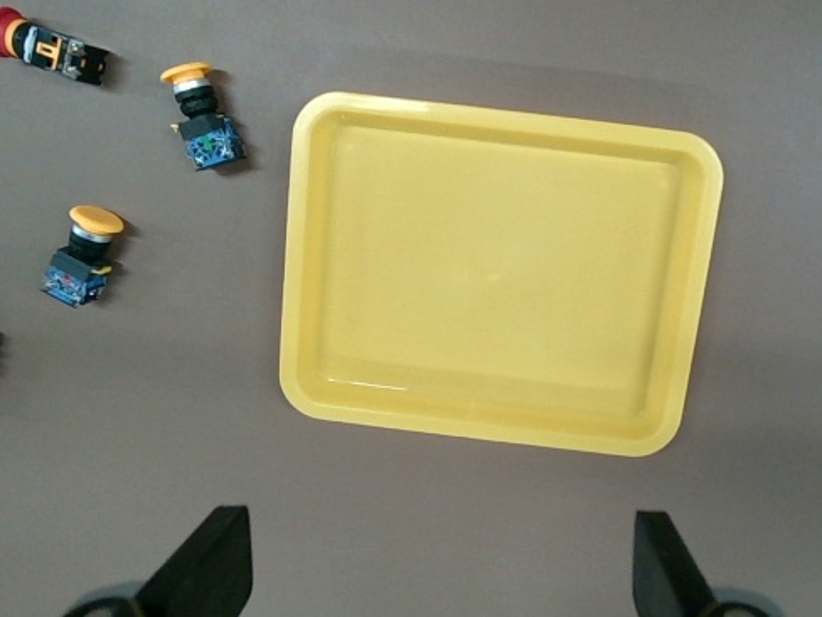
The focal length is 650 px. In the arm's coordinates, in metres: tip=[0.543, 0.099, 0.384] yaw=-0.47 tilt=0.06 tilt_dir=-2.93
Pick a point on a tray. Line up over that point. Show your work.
Tray: at (494, 282)
Spot straight below the gripper: (495, 290)
Error right in the picture ≈ 0.000 m
Error up in the picture ≈ 0.007 m
Picture right, in the arm's axes = (cos(yaw), sin(yaw)) = (cos(-0.47), sin(-0.47)) = (0.892, -0.453)
Picture up, in the arm's axes = (-sin(yaw), cos(yaw)) = (0.453, 0.892)
Move = error right × picture right + error up × picture up = 0.000 × (0.892, -0.453) + 0.007 × (0.453, 0.892) = (0.003, 0.006) m
New position = tip + move = (0.543, 0.099) + (0.003, 0.006) = (0.546, 0.105) m
Length of the move = √(0.003² + 0.006²) = 0.007 m
Lined up before the move (within 0.02 m)? 0.007 < 0.02, so yes
